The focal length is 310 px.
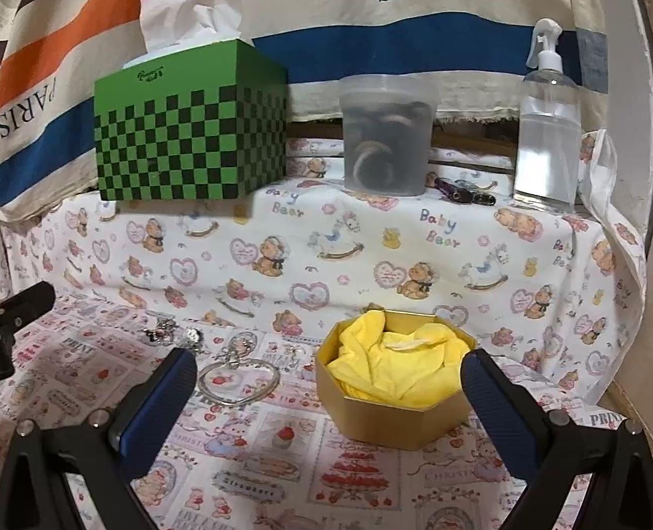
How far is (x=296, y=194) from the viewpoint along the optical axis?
25.7 cm

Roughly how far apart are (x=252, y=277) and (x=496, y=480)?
25.9cm

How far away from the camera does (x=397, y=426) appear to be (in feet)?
0.560

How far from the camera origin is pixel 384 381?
218 millimetres

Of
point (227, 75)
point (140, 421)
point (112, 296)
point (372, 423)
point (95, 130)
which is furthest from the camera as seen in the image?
point (112, 296)

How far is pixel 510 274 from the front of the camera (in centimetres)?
23.9

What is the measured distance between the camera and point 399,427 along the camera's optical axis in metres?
0.170

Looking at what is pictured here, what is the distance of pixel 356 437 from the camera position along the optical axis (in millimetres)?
186

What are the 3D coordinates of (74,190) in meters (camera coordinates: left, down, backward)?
(0.335, -0.097, -0.305)

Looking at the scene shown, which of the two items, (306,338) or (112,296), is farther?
(112,296)

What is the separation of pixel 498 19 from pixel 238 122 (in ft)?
0.973

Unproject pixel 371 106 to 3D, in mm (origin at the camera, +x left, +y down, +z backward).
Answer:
(-36, -130, -231)

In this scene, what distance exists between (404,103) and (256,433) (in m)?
0.274

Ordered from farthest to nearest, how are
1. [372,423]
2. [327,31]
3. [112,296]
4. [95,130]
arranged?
1. [112,296]
2. [327,31]
3. [95,130]
4. [372,423]

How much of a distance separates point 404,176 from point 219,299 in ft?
0.705

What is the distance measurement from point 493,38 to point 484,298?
26.9 centimetres

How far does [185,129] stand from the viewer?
22.0cm

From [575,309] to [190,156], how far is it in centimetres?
36.8

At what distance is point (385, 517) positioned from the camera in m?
0.129

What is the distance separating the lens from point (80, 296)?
0.354 m

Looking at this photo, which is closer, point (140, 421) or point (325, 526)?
point (140, 421)

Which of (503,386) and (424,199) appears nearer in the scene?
(503,386)

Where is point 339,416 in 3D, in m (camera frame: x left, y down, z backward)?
(-0.009, 0.101, -0.190)
